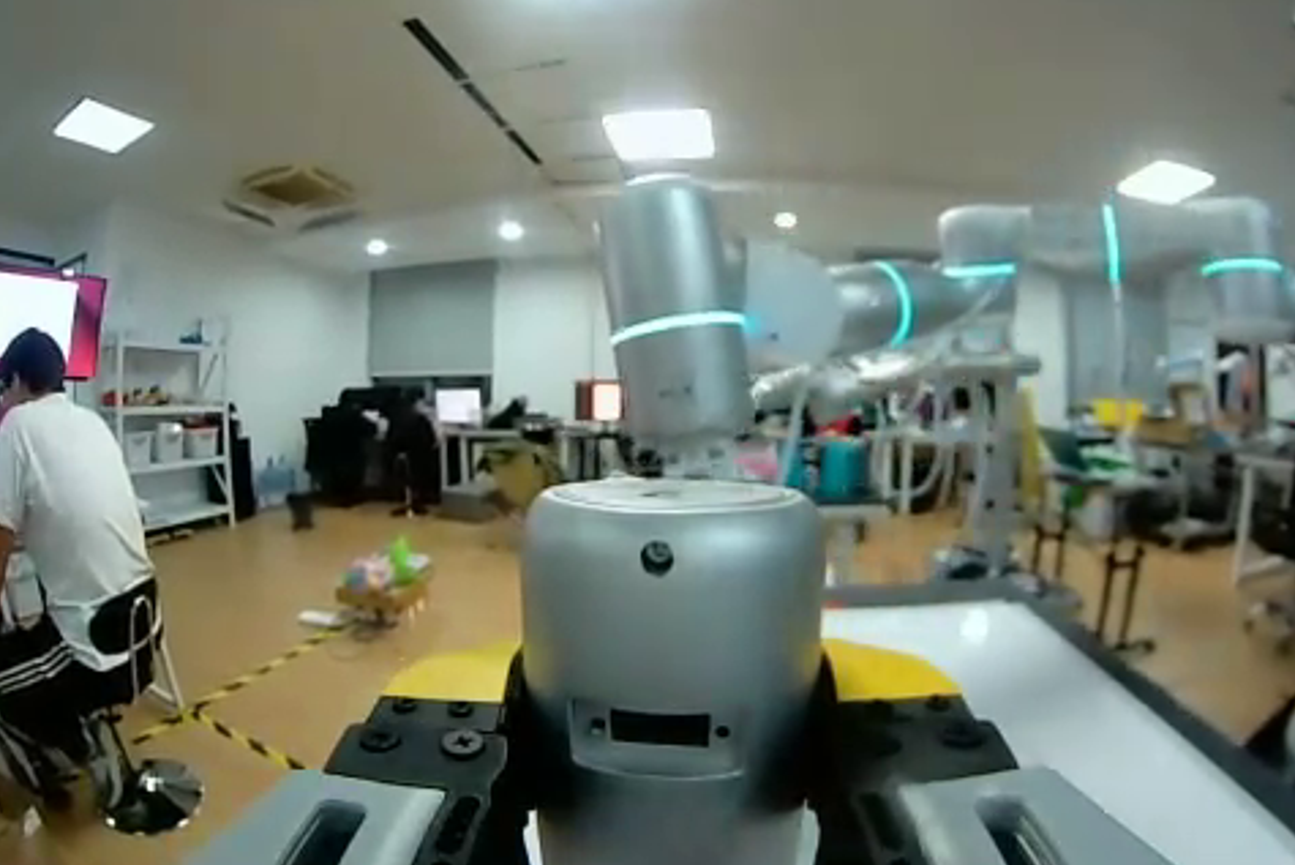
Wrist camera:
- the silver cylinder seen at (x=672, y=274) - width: 9.2 cm
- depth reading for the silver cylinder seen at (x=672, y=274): 39.1 cm
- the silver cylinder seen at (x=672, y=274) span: 18.8 cm
